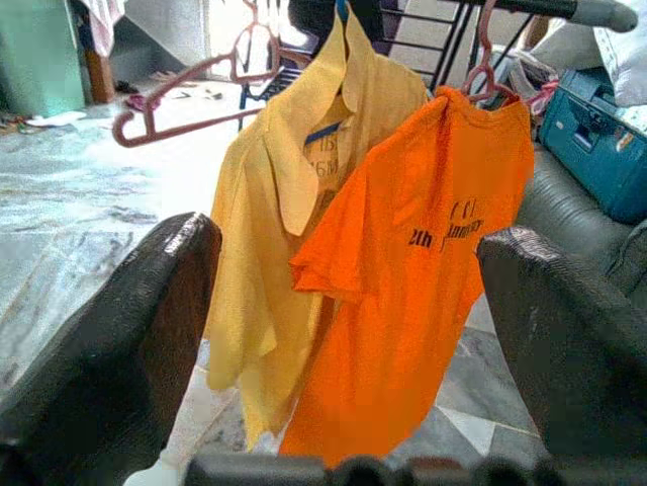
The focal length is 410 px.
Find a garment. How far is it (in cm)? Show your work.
Pixel: (273, 197)
Endpoints: (213, 387), (365, 36)
Apparent span = sqrt((365 - 213)^2 + (387 - 36)^2) = 382 px
Actual span ≈ 43.8 cm
Distance = focal length * actual span / apparent span = 410 * 43.8 / 382 = 47.0 cm
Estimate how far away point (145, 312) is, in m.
0.062
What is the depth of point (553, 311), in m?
0.073
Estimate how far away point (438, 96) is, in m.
0.436
